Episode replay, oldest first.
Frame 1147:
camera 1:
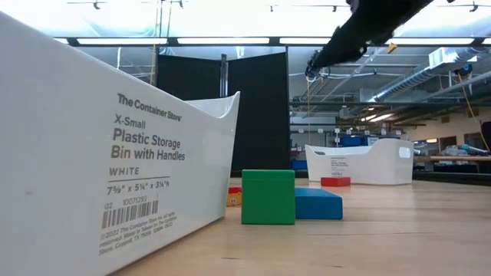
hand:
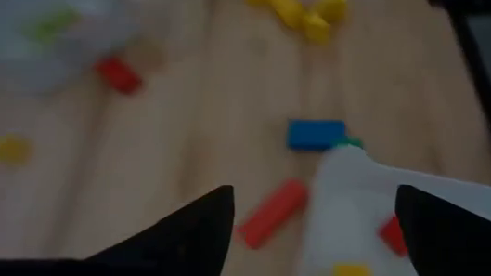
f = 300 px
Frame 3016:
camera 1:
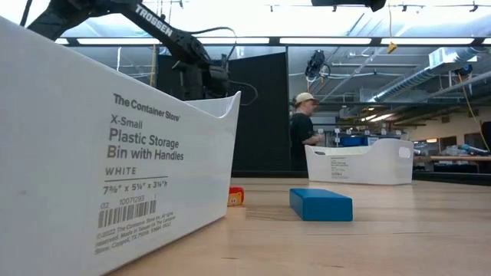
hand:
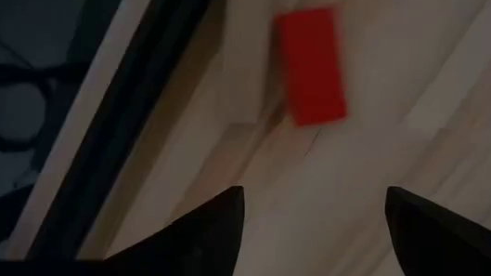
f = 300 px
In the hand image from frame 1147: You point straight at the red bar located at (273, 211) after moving 2.8 cm to the left and 10.0 cm down.
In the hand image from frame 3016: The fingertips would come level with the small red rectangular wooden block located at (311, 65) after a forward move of 6.8 cm.
